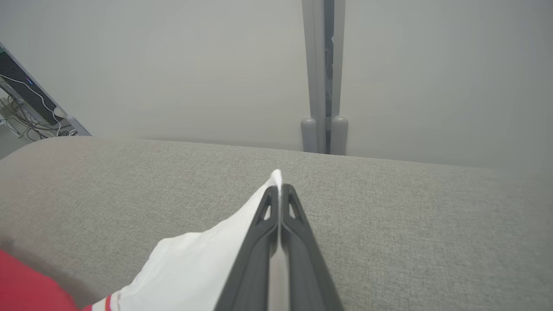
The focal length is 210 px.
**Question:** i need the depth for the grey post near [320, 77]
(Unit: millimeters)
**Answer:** 435

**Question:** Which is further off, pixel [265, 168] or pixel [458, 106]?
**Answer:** pixel [458, 106]

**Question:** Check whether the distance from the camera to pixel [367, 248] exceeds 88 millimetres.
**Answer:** Yes

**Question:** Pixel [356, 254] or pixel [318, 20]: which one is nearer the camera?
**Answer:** pixel [356, 254]

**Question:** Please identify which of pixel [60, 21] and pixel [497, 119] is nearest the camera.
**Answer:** pixel [497, 119]

